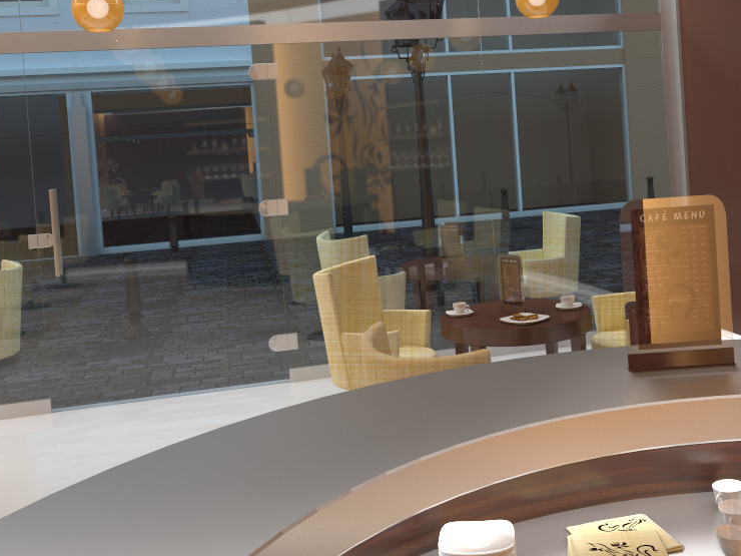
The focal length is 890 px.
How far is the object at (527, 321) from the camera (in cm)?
490.6
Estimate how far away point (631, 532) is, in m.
1.88
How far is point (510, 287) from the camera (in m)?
5.17
